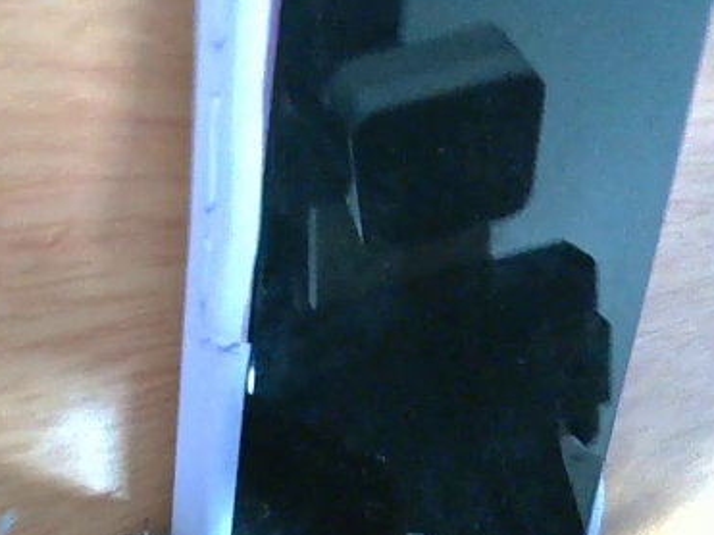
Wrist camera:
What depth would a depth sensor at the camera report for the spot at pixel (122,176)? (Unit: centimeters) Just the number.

8.4

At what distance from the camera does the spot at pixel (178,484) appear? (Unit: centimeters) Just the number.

9.0

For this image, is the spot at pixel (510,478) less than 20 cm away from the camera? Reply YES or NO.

YES

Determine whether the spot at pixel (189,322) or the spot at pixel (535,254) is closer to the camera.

spot at pixel (189,322)

